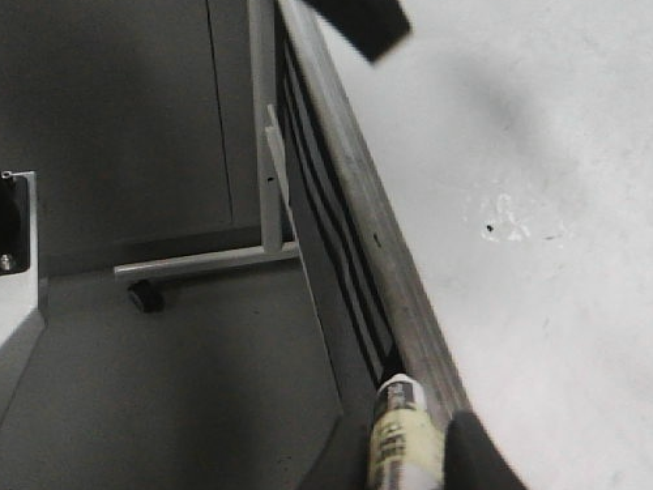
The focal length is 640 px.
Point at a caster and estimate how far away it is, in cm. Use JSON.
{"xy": [146, 297], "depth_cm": 133.5}
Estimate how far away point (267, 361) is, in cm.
133.0
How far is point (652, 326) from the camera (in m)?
0.228
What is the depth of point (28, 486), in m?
1.117
